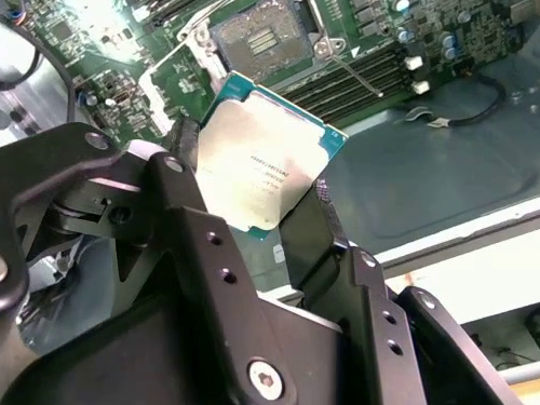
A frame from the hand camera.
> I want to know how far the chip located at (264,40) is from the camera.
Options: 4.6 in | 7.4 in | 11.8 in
11.8 in
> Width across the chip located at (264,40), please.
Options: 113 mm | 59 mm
59 mm
